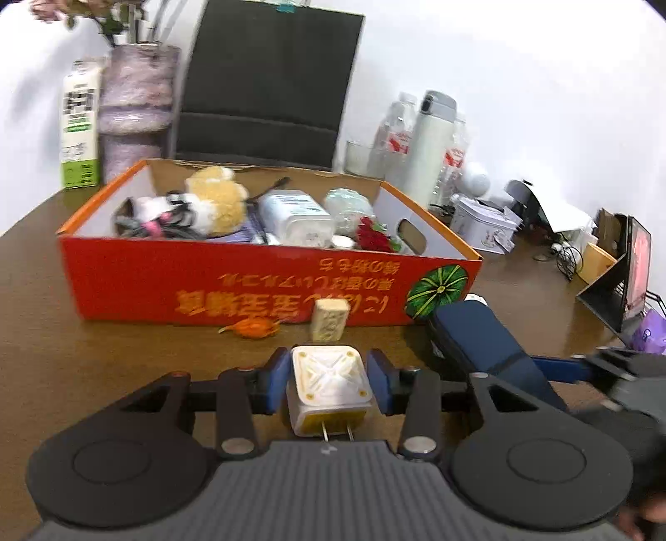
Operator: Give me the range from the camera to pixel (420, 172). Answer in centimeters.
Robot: 48 centimeters
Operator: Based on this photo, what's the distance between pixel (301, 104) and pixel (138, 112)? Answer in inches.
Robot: 10 inches
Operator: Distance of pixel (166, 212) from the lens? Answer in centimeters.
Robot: 25 centimeters
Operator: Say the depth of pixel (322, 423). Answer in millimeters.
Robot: 135 millimeters
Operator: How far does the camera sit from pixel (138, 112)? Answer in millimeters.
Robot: 346 millimeters
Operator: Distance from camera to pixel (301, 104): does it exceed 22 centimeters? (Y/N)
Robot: Y
